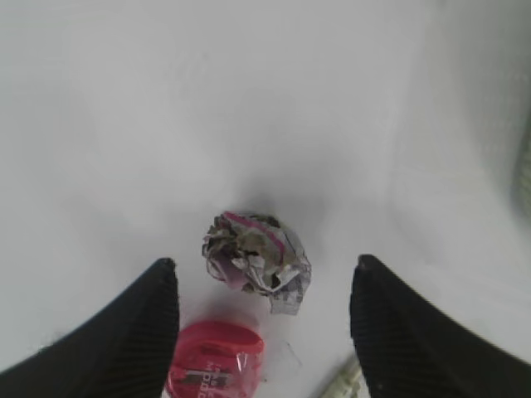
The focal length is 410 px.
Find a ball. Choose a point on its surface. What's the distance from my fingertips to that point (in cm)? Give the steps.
Where the fingertips would meet: at (263, 268), depth ≈ 12.1 cm
Ball: at (258, 261), depth ≈ 15.4 cm
Ahead = object depth − fingertip depth = 15.4 − 12.1 = 3.3 cm
Right of the fingertips ≈ -0.2 cm
Down from the fingertips ≈ 0.4 cm
Total distance = √(ahead² + right² + down²) = √(3.3² + (-0.2)² + 0.4²) = 3.3 cm
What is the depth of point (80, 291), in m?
0.180
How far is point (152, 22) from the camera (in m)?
0.167
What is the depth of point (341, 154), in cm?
17.8
